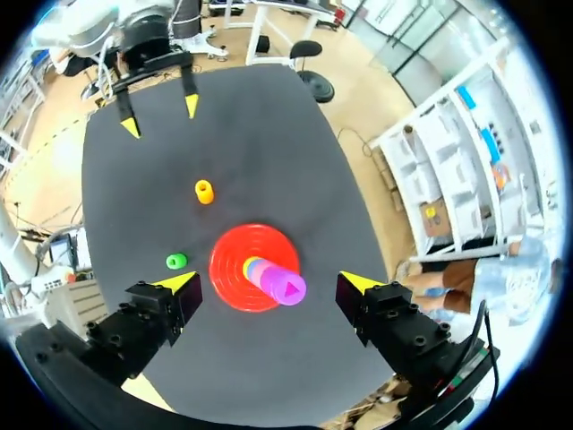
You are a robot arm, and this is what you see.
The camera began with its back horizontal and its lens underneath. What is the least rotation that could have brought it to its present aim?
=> around 20°
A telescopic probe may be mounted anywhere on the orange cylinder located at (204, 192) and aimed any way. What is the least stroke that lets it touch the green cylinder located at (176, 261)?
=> around 10 cm
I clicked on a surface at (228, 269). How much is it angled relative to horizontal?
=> around 2°
